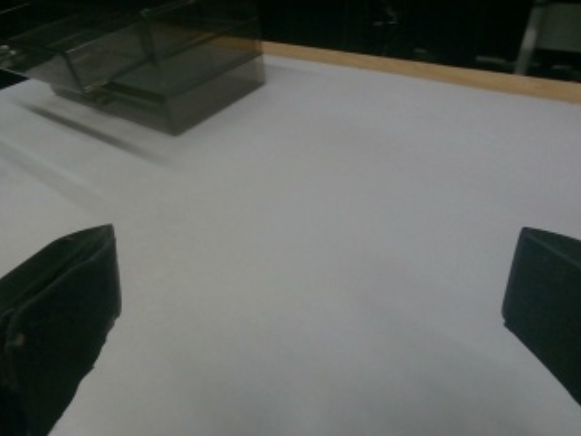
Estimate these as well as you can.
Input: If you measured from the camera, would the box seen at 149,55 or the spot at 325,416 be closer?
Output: the spot at 325,416
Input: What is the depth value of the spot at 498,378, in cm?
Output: 17 cm
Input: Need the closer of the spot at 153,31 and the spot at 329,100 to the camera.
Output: the spot at 153,31
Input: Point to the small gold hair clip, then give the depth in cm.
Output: I can't tell, because I don't see any small gold hair clip.
